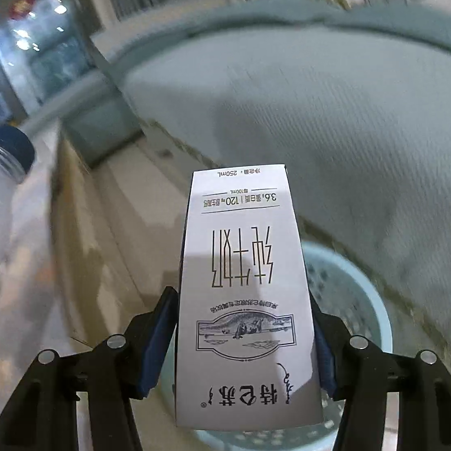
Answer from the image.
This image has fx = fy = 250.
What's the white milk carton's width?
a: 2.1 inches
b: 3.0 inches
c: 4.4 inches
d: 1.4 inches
a: 2.1 inches
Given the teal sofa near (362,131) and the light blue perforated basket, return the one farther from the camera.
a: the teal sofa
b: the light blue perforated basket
b: the light blue perforated basket
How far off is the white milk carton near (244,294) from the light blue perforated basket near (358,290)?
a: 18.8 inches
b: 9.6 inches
b: 9.6 inches
